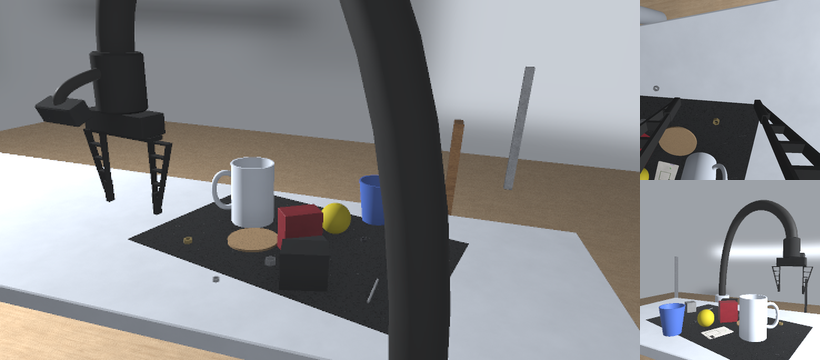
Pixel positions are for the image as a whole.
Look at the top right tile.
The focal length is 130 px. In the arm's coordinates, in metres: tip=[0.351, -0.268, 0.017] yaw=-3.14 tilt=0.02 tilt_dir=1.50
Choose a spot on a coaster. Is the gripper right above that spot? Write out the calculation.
Coaster: pixel (677, 141)
Spot straight below the gripper: (719, 75)
Error right in the image ≈ -0.092 m
Error up in the image ≈ -0.163 m
Image right, in the arm's axes = (cos(yaw), sin(yaw)) = (cos(-3.14), sin(-3.14)) = (-1.000, -0.002)
Image up, in the arm's axes = (-sin(yaw), cos(yaw)) = (0.002, -1.000)
Move = error right × image right + error up × image up = -0.092 × (-1.000, -0.002) + (-0.163) × (0.002, -1.000) = (0.092, 0.163) m
Goal = tip + move = (0.351, -0.268) + (0.092, 0.163) = (0.443, -0.105) m
Length of the move = √(0.092² + 0.163²) = 0.187 m
Lined up (within 0.02 m)? 0.187 ≥ 0.02, so no
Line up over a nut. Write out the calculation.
Nut: pixel (715, 122)
Spot straight below the gripper: (719, 75)
Error right in the image ≈ -0.006 m
Error up in the image ≈ -0.107 m
Image right, in the arm's axes = (cos(yaw), sin(yaw)) = (cos(-3.14), sin(-3.14)) = (-1.000, -0.002)
Image up, in the arm's axes = (-sin(yaw), cos(yaw)) = (0.002, -1.000)
Move = error right × image right + error up × image up = -0.006 × (-1.000, -0.002) + (-0.107) × (0.002, -1.000) = (0.006, 0.107) m
Goal = tip + move = (0.351, -0.268) + (0.006, 0.107) = (0.357, -0.161) m
Length of the move = √(0.006² + 0.107²) = 0.107 m
Already lined up (within 0.02 m)? 0.107 ≥ 0.02, so no
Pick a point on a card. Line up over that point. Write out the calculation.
Card: pixel (666, 171)
Spot straight below the gripper: (719, 75)
Error right in the image ≈ -0.138 m
Error up in the image ≈ -0.279 m
Image right, in the arm's axes = (cos(yaw), sin(yaw)) = (cos(-3.14), sin(-3.14)) = (-1.000, -0.002)
Image up, in the arm's axes = (-sin(yaw), cos(yaw)) = (0.002, -1.000)
Move = error right × image right + error up × image up = -0.138 × (-1.000, -0.002) + (-0.279) × (0.002, -1.000) = (0.137, 0.279) m
Goal = tip + move = (0.351, -0.268) + (0.137, 0.279) = (0.488, 0.011) m
Length of the move = √(0.137² + 0.279²) = 0.311 m
Already lined up (within 0.02 m)? 0.311 ≥ 0.02, so no
